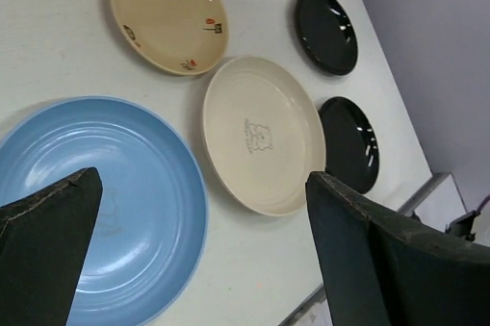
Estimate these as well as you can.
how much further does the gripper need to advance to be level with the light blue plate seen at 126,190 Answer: 10.2 centimetres
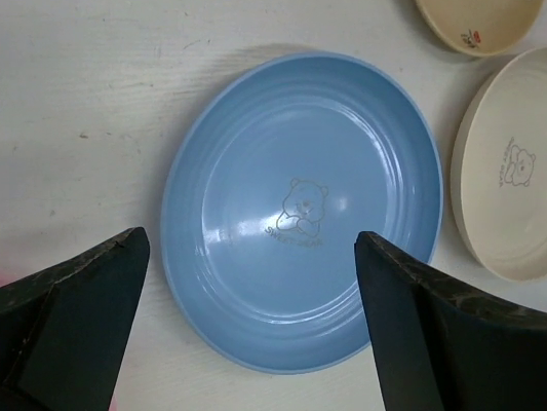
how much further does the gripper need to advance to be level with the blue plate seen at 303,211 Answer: 7.9 centimetres
